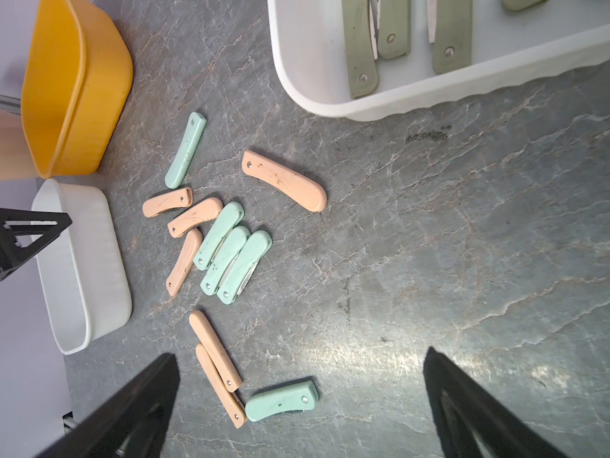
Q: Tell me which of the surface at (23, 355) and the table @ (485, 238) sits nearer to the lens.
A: the table @ (485, 238)
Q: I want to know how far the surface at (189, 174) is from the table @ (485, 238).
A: My estimate is 29.9cm.
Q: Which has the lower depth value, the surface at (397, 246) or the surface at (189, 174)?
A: Looks like the surface at (397, 246).
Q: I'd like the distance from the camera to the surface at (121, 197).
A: Somewhere near 38.6cm.
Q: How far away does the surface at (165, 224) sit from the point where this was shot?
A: It's about 33.8cm away.
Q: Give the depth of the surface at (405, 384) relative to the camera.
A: Its depth is about 20.5cm.
